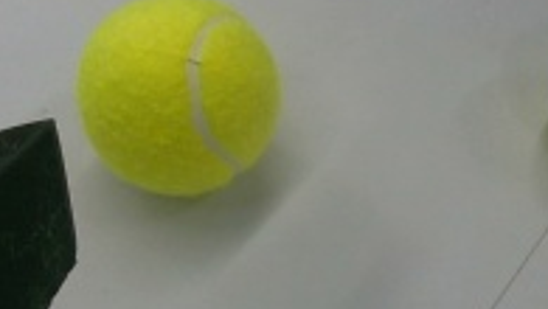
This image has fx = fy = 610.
From the camera, how far is the spot at pixel (x=231, y=161)? Roughly is fine.
19 centimetres
Give the depth of the spot at pixel (x=268, y=32) relative to the camera. Roughly is fine.
28 centimetres
What's the additional depth of the spot at pixel (x=119, y=35) compared with the spot at pixel (x=7, y=268)? Roughly is fine.
10 centimetres
What depth would a depth sensor at the camera report for the spot at pixel (x=366, y=57)? Roughly is fine.
27 centimetres
Relative to the camera, is the spot at pixel (x=18, y=245) farther off than the spot at pixel (x=158, y=242)? Return a boolean.
false
